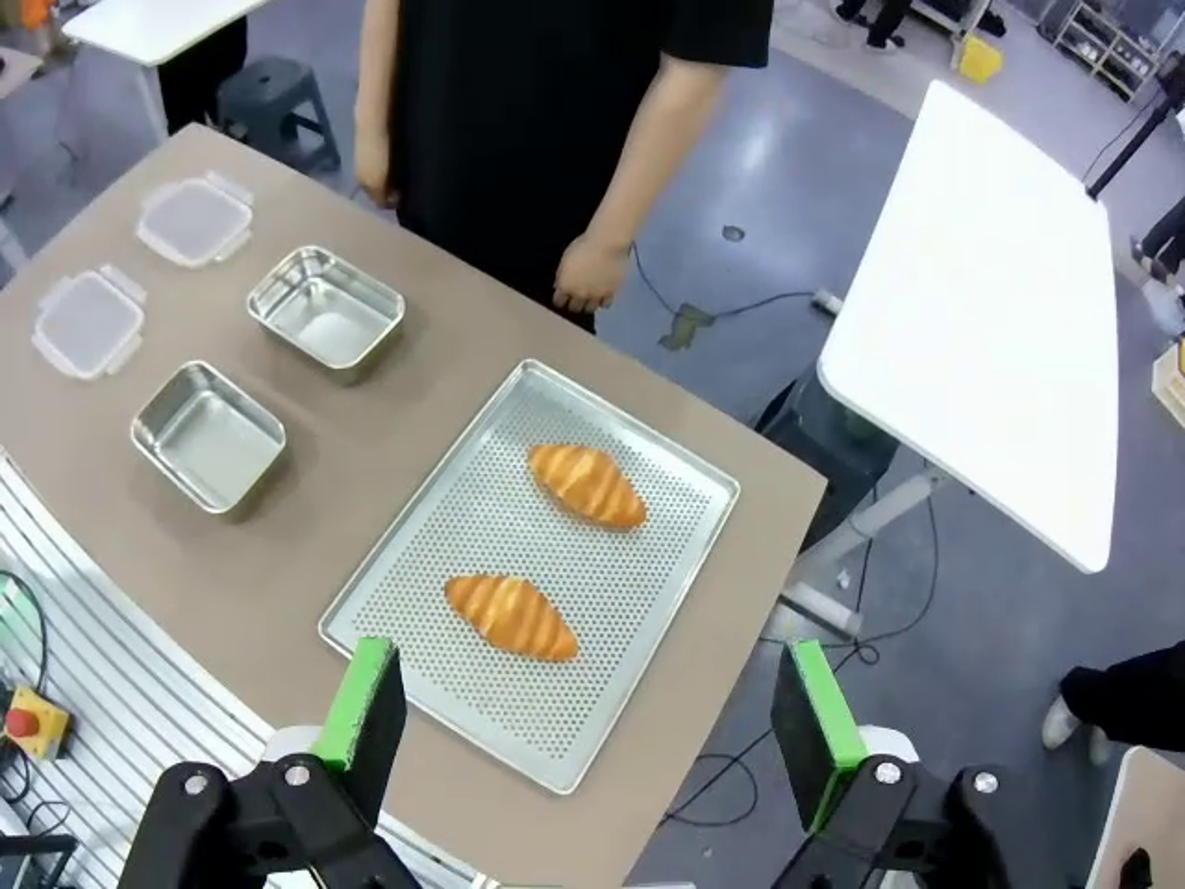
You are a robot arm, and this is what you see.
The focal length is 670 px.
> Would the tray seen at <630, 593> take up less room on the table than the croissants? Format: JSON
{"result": "no"}
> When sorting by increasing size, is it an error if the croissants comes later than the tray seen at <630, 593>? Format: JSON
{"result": "yes"}
